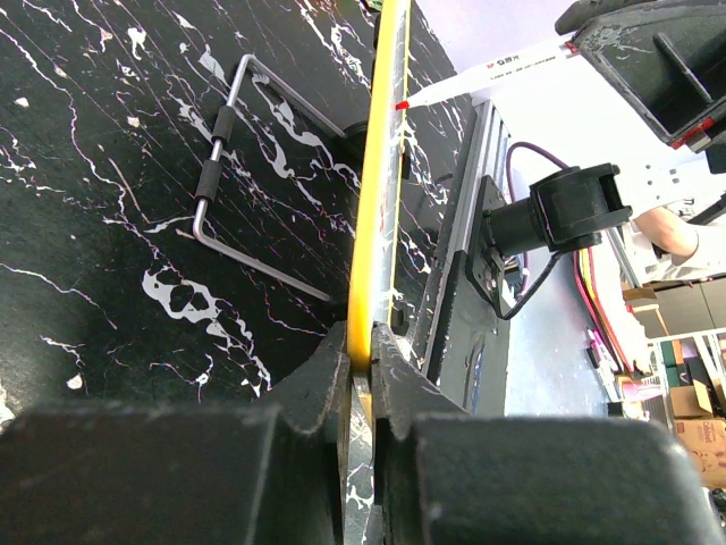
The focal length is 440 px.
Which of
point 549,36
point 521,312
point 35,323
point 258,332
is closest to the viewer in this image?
point 35,323

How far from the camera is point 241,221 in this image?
0.27 meters

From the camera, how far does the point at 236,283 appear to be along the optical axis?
0.842 ft

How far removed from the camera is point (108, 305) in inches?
7.85

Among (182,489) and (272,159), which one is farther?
(272,159)

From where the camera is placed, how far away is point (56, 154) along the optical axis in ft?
0.65

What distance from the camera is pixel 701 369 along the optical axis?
11.289 ft

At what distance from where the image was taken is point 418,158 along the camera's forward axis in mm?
482

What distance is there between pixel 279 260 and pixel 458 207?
30.8cm

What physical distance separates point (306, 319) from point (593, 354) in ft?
2.24

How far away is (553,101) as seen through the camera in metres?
0.74

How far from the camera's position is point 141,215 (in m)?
0.22

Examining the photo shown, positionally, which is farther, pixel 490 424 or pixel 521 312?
pixel 521 312

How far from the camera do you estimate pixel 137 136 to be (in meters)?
0.23

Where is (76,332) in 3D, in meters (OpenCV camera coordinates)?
(-0.123, 0.024, 0.187)

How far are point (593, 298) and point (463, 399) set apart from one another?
56.3 cm

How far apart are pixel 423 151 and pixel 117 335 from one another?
1.265 feet

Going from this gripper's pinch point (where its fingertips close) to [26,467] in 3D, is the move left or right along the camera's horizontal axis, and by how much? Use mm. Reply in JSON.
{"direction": "left", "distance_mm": 22}

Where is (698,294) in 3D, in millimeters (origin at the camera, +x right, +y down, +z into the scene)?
(2867, 155, 3758)

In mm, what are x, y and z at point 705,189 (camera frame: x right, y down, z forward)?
(361, -93, 463)

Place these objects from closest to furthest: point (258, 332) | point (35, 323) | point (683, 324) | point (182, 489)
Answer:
point (182, 489) < point (35, 323) < point (258, 332) < point (683, 324)

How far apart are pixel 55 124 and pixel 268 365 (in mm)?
160

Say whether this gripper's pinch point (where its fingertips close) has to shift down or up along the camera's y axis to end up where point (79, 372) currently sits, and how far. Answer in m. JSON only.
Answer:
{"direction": "down", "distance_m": 0.021}

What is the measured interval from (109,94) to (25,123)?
4.6 cm

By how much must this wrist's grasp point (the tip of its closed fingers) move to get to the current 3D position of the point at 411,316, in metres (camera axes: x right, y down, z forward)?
(0.043, 0.016, 0.242)

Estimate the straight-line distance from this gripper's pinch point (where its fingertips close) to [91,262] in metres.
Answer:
0.13

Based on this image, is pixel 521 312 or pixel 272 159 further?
pixel 521 312
